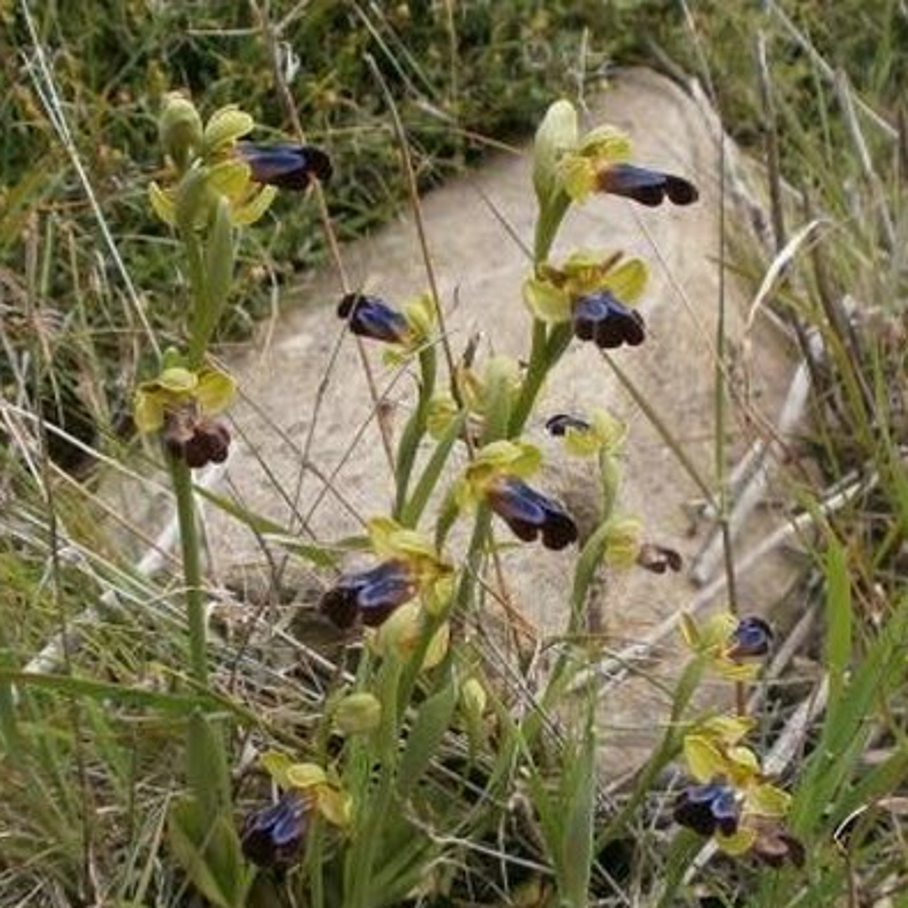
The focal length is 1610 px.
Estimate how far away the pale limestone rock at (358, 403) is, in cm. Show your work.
Opposite edges: (106, 500), (732, 143)
Physical size ≈ 26.7 cm
Apparent size = √((732 - 106)² + (500 - 143)²) = 721 px
Distance = focal length × physical size / apparent size = 1610 × 26.7 / 721 = 59.6 cm
